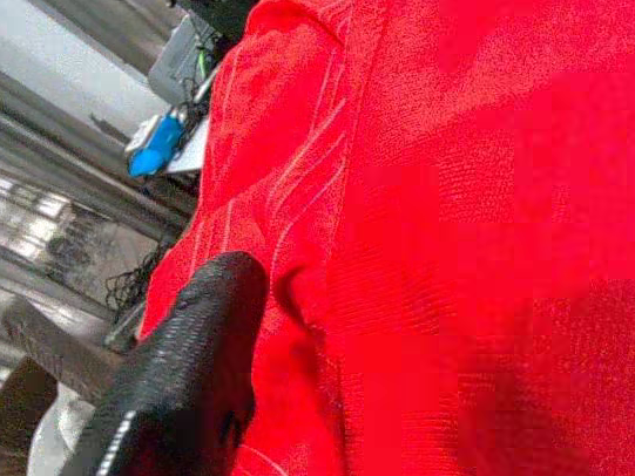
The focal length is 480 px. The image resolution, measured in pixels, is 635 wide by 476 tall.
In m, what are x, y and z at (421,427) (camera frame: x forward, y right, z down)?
(0.086, 0.019, 0.035)

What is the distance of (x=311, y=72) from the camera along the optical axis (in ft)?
0.62

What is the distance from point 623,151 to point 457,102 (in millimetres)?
34

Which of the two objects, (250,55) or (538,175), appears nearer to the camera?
(538,175)

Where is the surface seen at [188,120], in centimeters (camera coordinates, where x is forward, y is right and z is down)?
(116.7, -31.7, -28.8)

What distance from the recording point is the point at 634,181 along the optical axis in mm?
75

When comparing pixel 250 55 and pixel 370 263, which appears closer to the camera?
pixel 370 263

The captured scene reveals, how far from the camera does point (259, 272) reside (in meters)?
0.09

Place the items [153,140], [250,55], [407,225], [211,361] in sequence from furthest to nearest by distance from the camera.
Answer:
[153,140] → [250,55] → [407,225] → [211,361]

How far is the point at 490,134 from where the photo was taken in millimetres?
90

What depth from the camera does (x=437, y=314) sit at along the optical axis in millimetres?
87

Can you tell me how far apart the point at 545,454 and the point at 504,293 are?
0.03 meters

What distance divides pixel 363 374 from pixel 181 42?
125.4 cm

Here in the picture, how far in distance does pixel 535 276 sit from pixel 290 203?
0.07 m

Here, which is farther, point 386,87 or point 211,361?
point 386,87

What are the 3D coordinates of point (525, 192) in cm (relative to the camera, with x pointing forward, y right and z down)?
(8.3, 3.7, -0.8)

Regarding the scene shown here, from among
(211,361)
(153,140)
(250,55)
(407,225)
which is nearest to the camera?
(211,361)

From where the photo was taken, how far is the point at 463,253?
8.6 cm

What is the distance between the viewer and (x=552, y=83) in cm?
8.8

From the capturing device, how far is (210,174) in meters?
0.24

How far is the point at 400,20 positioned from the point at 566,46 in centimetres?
4.7

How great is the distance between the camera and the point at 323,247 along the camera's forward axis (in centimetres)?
11.6

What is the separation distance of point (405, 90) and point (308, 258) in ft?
0.15
